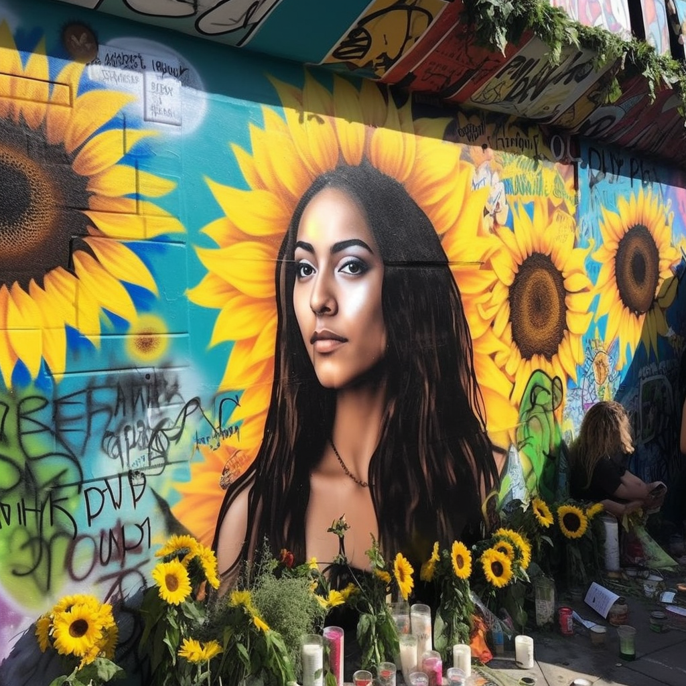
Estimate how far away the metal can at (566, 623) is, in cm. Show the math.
Edges: (565, 606), (566, 636)
Physical size ~ 22.1 cm
Size in the image = sqrt((566 - 565)**2 + (636 - 606)**2) = 30 px
Focal length ~ 640 px
Distance from the camera = focal length * physical size / size in the image = 640 * 22.1 / 30 = 471.5 cm
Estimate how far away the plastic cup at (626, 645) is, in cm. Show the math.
Edges: (626, 624), (626, 660)
Physical size ~ 25.0 cm
Size in the image = 660 - 624 = 36 px
Distance from the camera = focal length * physical size / size in the image = 640 * 25.0 / 36 = 444.4 cm
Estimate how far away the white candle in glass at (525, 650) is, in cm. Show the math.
Edges: (524, 635), (524, 669)
Physical size ~ 23.4 cm
Size in the image = 669 - 635 = 34 px
Distance from the camera = focal length * physical size / size in the image = 640 * 23.4 / 34 = 440.5 cm
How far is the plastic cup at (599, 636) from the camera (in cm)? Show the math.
Edges: (598, 624), (598, 645)
Physical size ~ 15.6 cm
Size in the image = 645 - 624 = 21 px
Distance from the camera = focal length * physical size / size in the image = 640 * 15.6 / 21 = 475.4 cm
